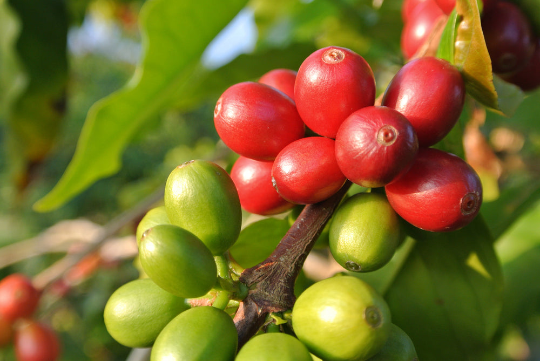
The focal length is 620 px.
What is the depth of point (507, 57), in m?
0.128
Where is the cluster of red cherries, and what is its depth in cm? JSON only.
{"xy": [350, 137], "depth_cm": 9.2}
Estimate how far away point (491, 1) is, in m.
0.125
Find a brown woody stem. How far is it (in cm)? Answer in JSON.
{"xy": [281, 268], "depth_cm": 9.7}
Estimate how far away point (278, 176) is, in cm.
9.9
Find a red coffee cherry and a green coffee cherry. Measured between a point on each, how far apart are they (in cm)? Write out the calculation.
Red coffee cherry: pixel (436, 192), depth ≈ 9.6 cm
Green coffee cherry: pixel (204, 203), depth ≈ 9.4 cm
Difference in the image plane ≈ 3.6 cm
Depth difference = 9.6 − 9.4 = 0.2 cm
Total distance = √(difference in the image plane² + depth difference²) = √(3.6² + 0.2²) = 3.6 cm
